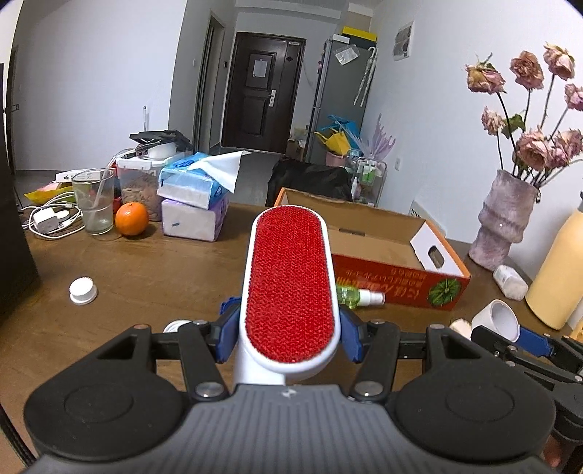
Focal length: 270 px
Distance from camera: which is greater, the surface at (122, 84) or the surface at (292, 121)?
the surface at (292, 121)
Is distance camera to the surface at (299, 121) smaller than 8ft? Return a boolean.
false
Is the surface at (506, 300) more than 0.7ft from where the picture was taken? Return a boolean.
true
Depth reading at the surface at (178, 43)? A rough figure will do.
6ft
Depth reading at the surface at (412, 126)? A rough figure will do.
5ft
